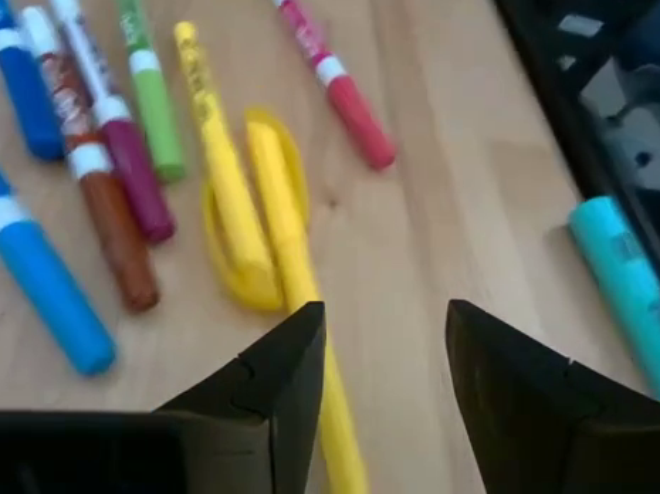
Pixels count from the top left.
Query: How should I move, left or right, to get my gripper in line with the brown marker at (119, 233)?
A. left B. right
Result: A
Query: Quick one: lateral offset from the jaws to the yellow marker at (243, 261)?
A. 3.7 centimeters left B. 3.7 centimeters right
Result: A
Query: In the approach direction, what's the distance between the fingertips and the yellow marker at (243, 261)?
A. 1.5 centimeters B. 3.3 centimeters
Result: B
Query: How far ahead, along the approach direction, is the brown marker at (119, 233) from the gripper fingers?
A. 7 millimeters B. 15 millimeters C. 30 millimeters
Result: C
